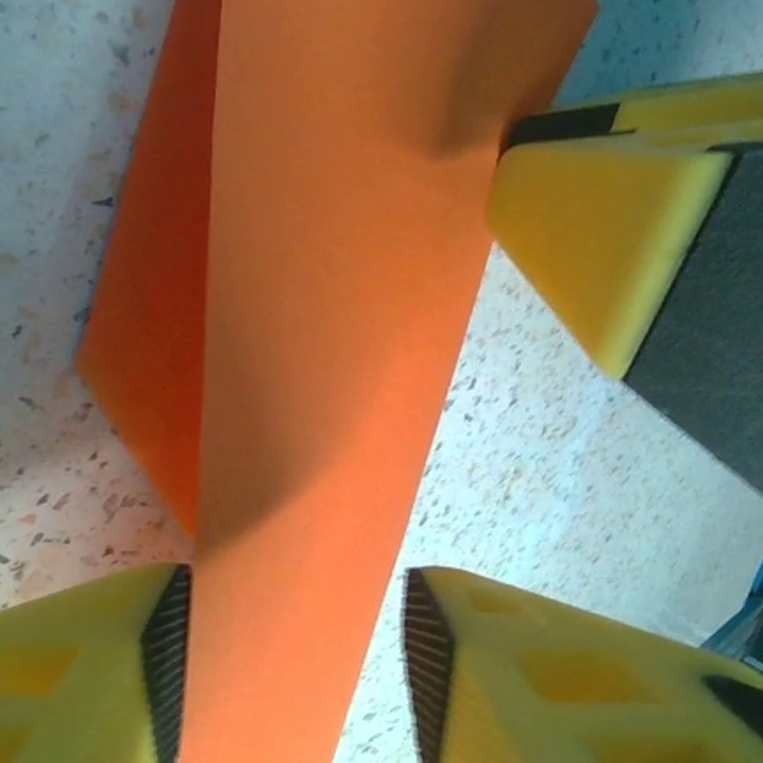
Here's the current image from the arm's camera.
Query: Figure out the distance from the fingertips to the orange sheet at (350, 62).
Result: 8.5 cm
